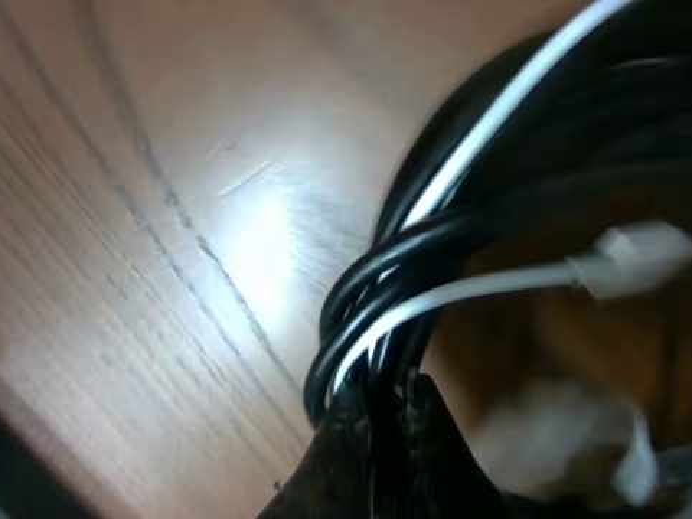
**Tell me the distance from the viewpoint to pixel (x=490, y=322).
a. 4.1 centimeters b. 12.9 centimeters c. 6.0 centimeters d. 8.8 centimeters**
b. 12.9 centimeters

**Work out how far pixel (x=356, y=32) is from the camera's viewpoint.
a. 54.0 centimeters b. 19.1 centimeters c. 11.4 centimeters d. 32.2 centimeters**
c. 11.4 centimeters

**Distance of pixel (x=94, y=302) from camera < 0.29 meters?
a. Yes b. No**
a. Yes

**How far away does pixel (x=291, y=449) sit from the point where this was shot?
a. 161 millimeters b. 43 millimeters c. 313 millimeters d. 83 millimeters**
a. 161 millimeters

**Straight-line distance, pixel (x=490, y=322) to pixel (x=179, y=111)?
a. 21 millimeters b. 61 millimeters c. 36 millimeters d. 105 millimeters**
d. 105 millimeters

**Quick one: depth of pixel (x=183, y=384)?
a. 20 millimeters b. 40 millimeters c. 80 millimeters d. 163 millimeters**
d. 163 millimeters

